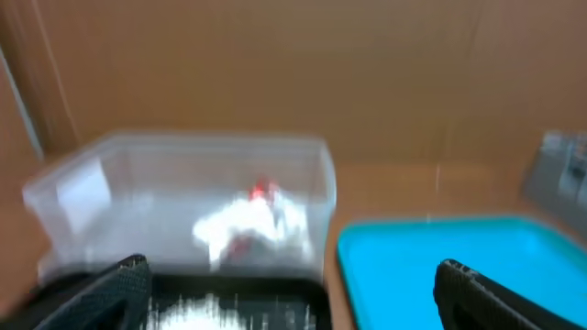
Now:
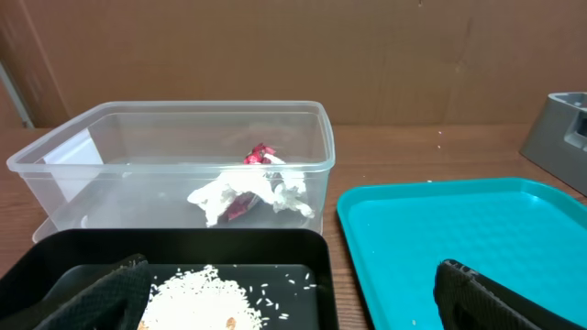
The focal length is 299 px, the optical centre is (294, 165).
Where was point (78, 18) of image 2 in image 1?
[97, 56]
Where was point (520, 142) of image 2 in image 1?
[518, 182]
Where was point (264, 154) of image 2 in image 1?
[268, 191]
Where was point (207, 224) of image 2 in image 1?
[210, 258]
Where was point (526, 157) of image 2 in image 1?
[524, 197]
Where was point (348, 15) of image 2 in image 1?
[349, 58]
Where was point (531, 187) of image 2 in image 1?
[530, 227]
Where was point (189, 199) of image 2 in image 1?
[192, 232]
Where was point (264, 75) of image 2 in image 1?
[269, 112]
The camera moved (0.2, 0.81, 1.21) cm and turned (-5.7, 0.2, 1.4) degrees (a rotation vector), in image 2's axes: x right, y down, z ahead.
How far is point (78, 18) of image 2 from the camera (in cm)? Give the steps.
Same point in image 1: (97, 56)
Lens distortion: small
Without the rotation = (97, 56) rotated by (5.7, -0.2, -1.4) degrees = (84, 26)
Shift in y = 26 - 18 = 8 px, too small to triangulate
Depth by eye ≈ 50.6 cm
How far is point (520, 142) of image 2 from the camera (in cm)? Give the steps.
Same point in image 1: (518, 182)
Lens distortion: small
Without the rotation = (518, 182) rotated by (5.7, -0.2, -1.4) degrees = (516, 147)
Shift in y = 147 - 142 = 5 px, too small to triangulate
Depth by eye ≈ 55.5 cm
